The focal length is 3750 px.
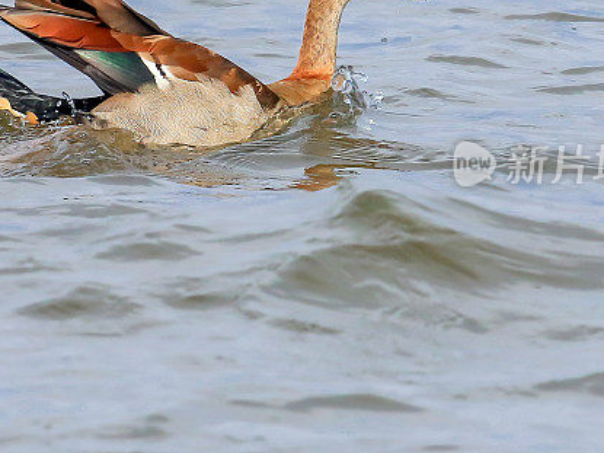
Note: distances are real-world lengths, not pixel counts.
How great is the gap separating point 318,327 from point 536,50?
10.7 m

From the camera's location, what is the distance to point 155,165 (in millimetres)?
18828

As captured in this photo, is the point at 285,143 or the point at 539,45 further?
the point at 539,45

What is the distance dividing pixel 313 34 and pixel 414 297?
289 inches

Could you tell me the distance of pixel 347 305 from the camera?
47.5ft

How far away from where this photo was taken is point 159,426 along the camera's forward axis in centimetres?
1209

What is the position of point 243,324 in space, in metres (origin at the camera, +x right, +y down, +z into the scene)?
(-0.22, 0.36, 13.96)

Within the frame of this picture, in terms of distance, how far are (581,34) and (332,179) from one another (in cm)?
718

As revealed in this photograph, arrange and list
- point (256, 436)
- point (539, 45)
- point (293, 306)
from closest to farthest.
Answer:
point (256, 436)
point (293, 306)
point (539, 45)

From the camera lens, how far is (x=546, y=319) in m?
14.2

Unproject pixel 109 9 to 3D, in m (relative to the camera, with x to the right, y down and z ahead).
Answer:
(-0.98, -1.11, 19.18)

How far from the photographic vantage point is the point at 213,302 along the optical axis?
14394mm

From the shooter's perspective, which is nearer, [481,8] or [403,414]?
[403,414]

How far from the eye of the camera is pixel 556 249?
15.9 m

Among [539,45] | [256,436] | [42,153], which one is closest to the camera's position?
[256,436]

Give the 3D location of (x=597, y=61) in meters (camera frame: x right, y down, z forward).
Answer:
(1.86, -1.04, 23.67)

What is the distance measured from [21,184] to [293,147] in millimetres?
2471

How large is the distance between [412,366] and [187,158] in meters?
6.14

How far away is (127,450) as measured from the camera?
11.8m

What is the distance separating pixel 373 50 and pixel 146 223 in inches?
354

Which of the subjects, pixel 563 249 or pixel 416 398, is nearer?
pixel 416 398

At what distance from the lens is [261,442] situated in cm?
1194

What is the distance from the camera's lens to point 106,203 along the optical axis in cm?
1704
